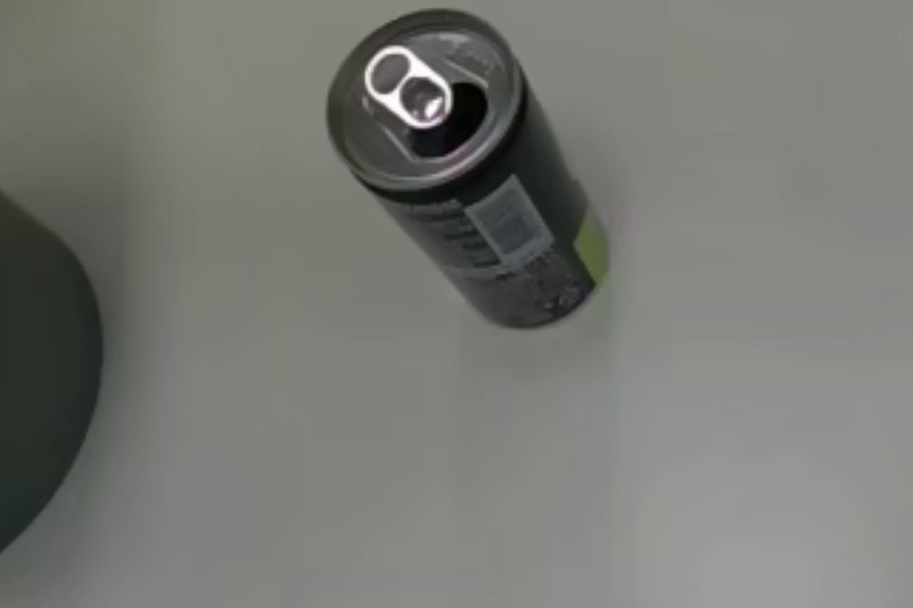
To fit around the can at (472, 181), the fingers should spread 48mm.
